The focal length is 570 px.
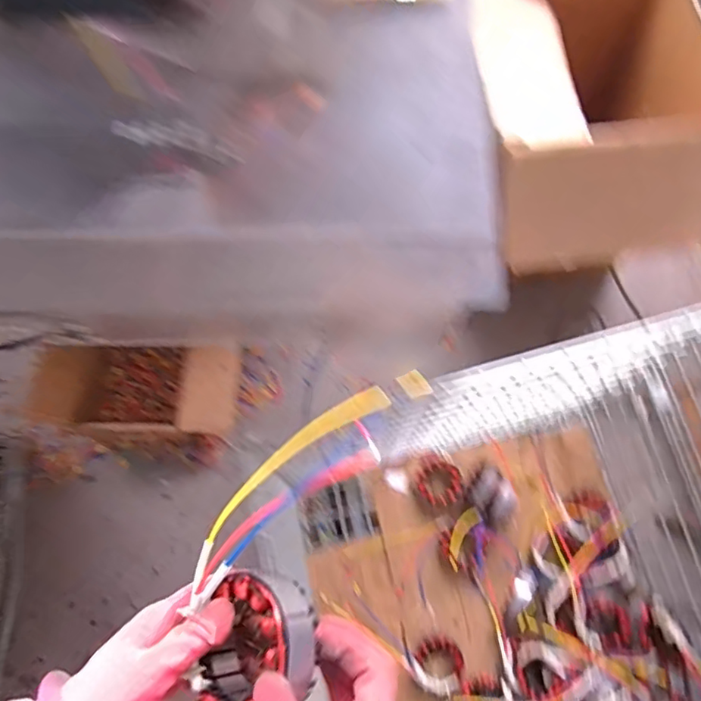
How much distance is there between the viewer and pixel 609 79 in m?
1.170

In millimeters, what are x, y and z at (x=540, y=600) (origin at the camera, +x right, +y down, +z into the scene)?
(309, 407, 927)

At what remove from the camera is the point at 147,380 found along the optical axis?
4.161ft

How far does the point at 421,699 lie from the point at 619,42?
125.9cm

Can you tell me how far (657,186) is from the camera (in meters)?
0.896

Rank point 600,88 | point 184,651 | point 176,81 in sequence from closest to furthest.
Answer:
1. point 184,651
2. point 176,81
3. point 600,88

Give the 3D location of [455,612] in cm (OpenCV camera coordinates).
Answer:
(18.0, 44.9, 97.7)

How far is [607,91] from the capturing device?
3.891 feet

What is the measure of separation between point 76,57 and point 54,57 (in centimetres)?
2.6

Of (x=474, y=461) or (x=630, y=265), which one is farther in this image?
(x=630, y=265)

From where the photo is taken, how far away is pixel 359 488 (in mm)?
1069

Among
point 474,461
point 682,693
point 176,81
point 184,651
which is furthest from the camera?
point 474,461

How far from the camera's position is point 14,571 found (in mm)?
1003

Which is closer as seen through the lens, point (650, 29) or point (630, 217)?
point (630, 217)

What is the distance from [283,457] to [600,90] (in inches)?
46.22

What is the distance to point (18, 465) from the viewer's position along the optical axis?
3.568ft

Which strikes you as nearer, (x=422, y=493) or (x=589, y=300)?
(x=422, y=493)

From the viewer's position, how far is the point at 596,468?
105.0cm

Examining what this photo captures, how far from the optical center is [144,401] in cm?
126.5

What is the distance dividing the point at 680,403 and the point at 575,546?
29.2 cm

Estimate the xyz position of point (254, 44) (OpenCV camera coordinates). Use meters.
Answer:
(-0.091, -0.291, 0.541)

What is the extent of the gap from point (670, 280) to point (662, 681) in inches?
32.13

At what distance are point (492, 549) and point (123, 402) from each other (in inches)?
32.75
